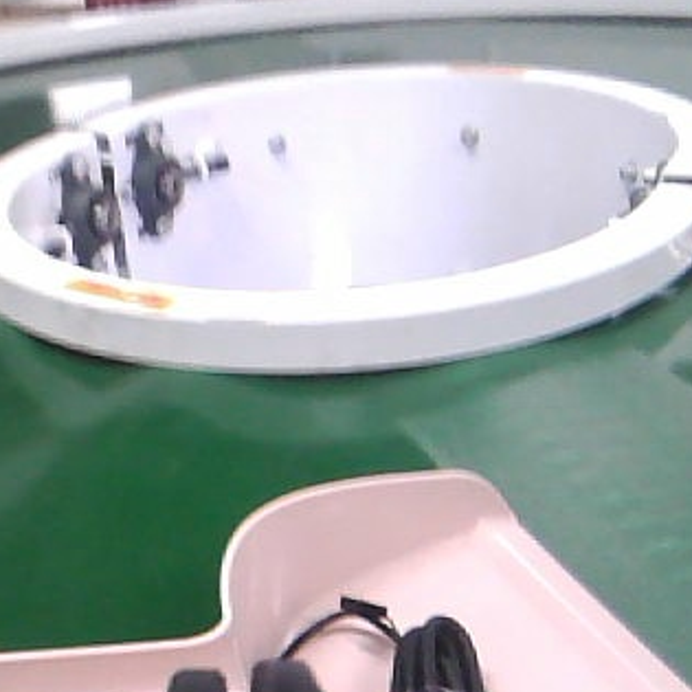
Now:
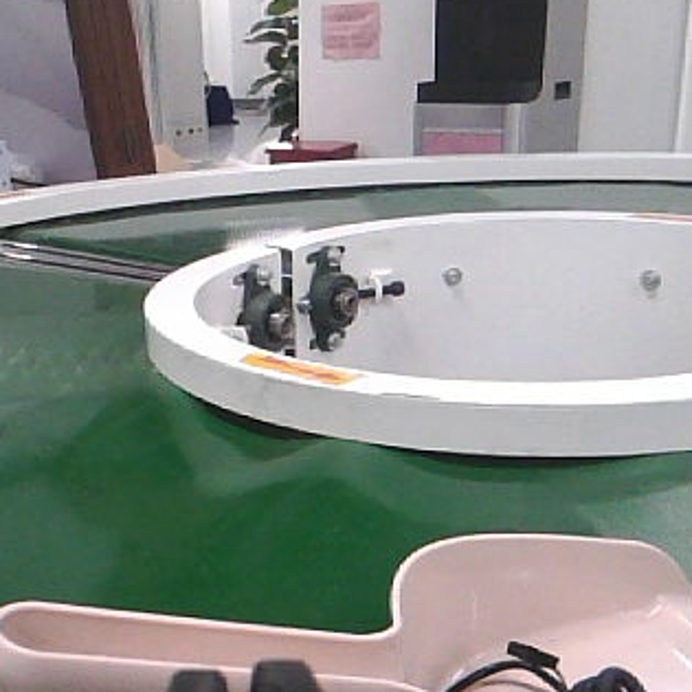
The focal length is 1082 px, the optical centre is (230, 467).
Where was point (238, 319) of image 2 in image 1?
[59, 218]
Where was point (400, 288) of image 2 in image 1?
[225, 163]
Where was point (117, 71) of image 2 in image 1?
out of view
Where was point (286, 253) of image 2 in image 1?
[103, 140]
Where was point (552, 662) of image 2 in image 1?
[382, 611]
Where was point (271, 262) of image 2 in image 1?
[87, 153]
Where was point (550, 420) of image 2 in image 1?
[374, 331]
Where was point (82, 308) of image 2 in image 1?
out of view
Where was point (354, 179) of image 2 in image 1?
[172, 33]
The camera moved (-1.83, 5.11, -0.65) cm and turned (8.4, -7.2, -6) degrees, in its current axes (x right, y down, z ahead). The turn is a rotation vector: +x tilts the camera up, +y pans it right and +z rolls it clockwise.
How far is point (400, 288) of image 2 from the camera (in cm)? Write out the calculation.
Match in image 1: (225, 163)
Lens distortion: small
Corrected for the turn = (225, 163) rotated by (-8.4, 7.2, 6) degrees = (383, 335)
Parallax in y = 335 - 288 = 47 px
Pixels from centre = 335 - 467 = -132 px
Depth = (focal length × move down - pixels from centre × move ahead) / parallax = (1082 × 5.11 - (-132) × (-0.65)) / 47 = (5529.02 - 85.8) / 47 = 5443.22 / 47 = 115.8 cm
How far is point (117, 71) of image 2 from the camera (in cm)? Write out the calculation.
Match in image 1: out of view, so can't triangulate
Estimated depth ≈ 195.6 cm
